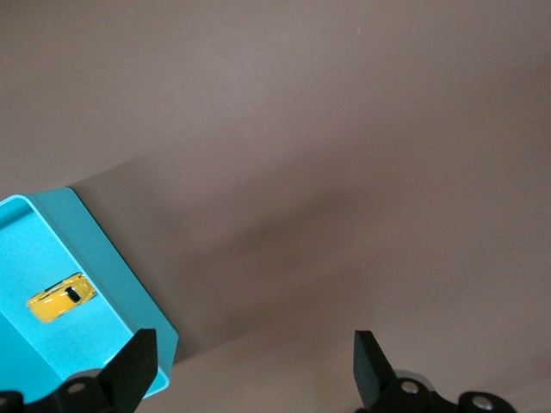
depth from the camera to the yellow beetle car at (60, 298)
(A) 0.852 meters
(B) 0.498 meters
B
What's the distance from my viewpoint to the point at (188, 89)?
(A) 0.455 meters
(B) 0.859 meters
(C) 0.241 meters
A
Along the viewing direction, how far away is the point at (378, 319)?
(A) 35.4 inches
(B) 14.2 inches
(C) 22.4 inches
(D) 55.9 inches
C
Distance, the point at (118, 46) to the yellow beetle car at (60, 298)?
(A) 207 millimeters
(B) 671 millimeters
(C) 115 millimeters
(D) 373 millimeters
D
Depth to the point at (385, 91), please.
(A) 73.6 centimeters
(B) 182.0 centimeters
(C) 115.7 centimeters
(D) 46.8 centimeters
D
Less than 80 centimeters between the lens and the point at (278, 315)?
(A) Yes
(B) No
A
